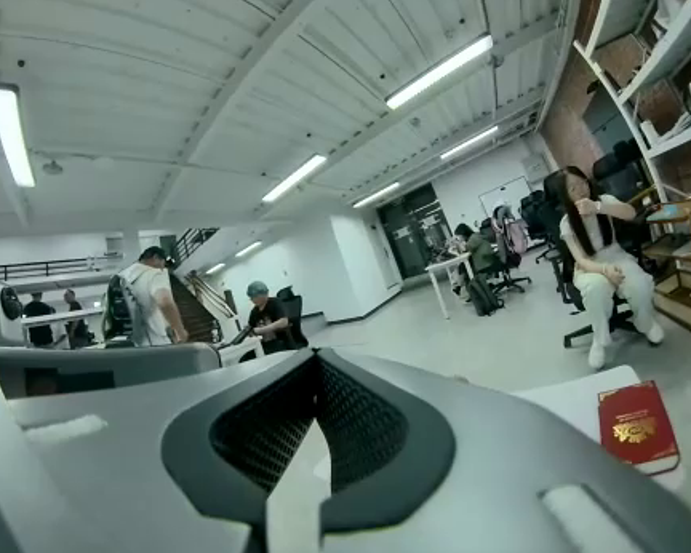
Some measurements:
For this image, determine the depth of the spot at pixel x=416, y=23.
4.7 ft from the camera.
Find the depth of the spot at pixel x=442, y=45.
5.7 ft.
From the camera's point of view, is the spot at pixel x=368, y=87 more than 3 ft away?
yes
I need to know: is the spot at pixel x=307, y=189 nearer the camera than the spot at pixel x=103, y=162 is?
no
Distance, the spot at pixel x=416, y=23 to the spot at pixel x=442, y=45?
Best guess: 1.7 ft.
